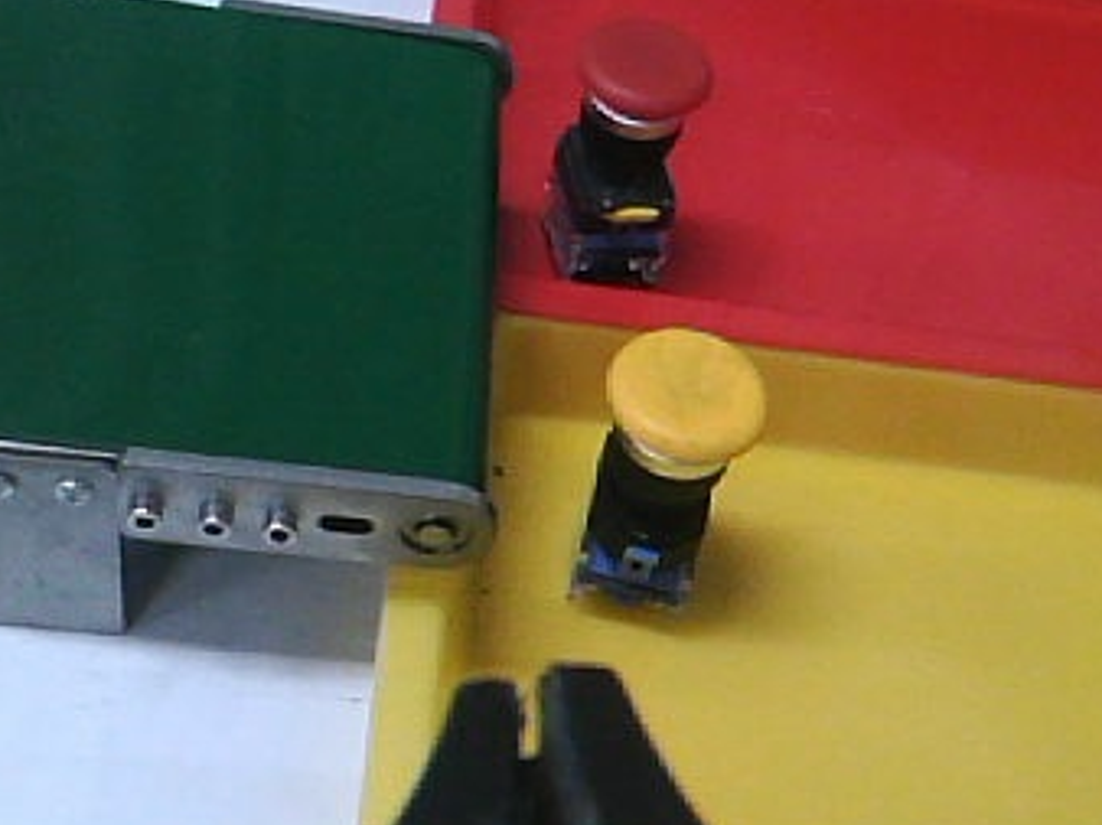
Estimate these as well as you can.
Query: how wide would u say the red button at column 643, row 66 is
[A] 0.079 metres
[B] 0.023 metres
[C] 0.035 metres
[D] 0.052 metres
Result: [C] 0.035 metres
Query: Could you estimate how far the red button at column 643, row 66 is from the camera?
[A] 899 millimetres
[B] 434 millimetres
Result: [B] 434 millimetres
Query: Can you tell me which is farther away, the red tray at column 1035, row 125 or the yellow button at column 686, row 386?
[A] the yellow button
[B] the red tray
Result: [B] the red tray
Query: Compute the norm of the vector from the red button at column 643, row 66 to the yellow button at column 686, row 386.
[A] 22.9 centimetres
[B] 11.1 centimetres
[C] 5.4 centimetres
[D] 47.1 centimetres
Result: [B] 11.1 centimetres
